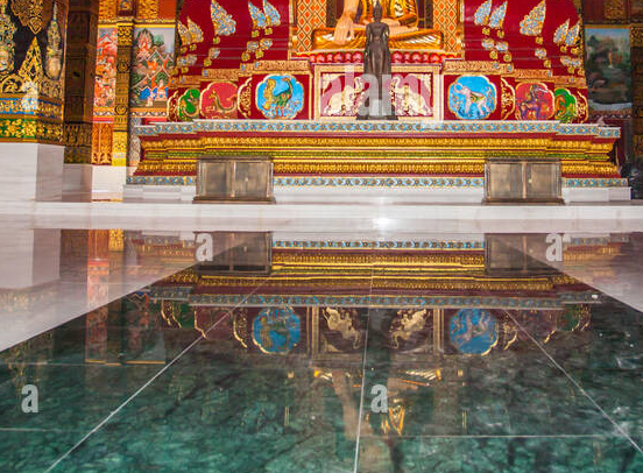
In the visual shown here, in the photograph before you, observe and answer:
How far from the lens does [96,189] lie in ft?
62.3

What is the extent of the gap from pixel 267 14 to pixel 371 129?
4363 mm

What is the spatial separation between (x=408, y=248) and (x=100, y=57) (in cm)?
1826

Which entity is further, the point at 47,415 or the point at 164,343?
the point at 164,343

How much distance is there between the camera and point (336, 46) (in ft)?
39.3

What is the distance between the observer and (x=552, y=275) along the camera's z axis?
11.9 feet

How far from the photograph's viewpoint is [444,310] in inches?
108

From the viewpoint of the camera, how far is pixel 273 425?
1.55m

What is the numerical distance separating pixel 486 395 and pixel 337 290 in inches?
60.4

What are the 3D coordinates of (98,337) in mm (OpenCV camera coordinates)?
(-735, 320, 2375)

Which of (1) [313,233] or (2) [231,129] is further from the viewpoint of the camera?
(2) [231,129]

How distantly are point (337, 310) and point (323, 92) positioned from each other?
977 cm

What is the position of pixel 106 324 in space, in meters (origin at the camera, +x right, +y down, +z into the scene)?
(-0.77, 0.30, 2.57)

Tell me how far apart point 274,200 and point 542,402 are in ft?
23.2

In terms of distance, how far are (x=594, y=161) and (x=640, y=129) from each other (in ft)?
37.4

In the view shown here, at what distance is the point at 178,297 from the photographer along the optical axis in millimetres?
3069

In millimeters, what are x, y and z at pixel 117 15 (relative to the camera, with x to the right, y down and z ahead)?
(-6254, -6884, 20527)

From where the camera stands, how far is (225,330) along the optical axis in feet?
8.04

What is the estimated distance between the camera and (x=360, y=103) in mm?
11392

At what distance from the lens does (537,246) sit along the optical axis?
16.9 feet

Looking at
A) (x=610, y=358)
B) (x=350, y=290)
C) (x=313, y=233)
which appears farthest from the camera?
(x=313, y=233)

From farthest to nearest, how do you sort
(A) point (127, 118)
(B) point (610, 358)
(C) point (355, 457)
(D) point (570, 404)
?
(A) point (127, 118) > (B) point (610, 358) > (D) point (570, 404) > (C) point (355, 457)

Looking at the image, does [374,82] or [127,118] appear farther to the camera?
[127,118]
